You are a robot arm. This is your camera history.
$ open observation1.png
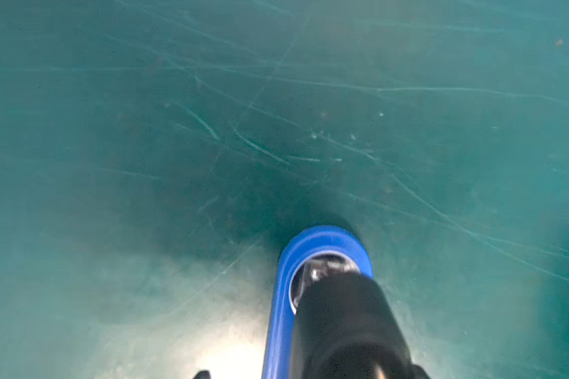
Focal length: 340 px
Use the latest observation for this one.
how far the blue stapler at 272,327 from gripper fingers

38 mm.

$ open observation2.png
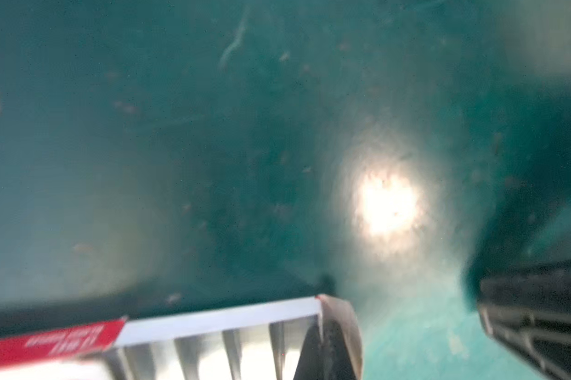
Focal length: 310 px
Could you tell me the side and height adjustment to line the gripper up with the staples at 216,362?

32 mm left / 9 mm down.

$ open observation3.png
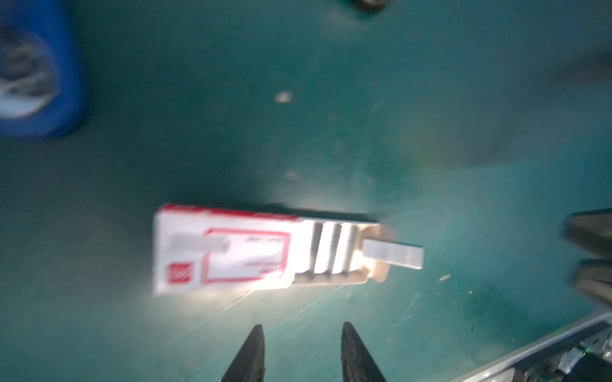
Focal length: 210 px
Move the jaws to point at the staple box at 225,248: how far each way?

39 mm left / 18 mm up.

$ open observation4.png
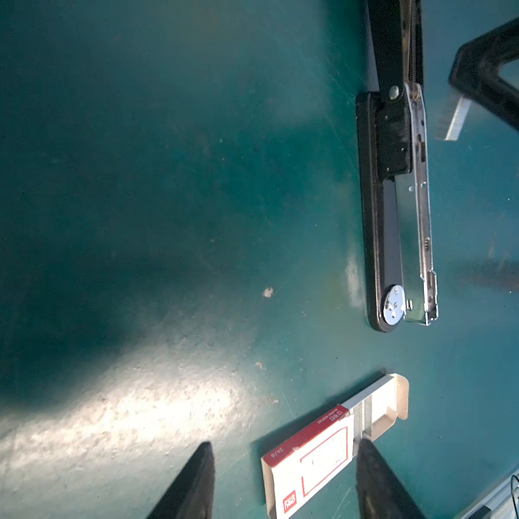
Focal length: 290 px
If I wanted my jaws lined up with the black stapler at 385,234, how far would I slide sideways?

69 mm right.

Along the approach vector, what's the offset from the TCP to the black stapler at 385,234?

125 mm.

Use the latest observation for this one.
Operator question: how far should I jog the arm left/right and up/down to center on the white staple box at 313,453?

19 mm right / 86 mm down.

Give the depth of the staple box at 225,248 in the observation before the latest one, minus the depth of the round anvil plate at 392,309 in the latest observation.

-103 mm.

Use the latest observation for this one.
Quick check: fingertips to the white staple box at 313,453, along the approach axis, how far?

55 mm.

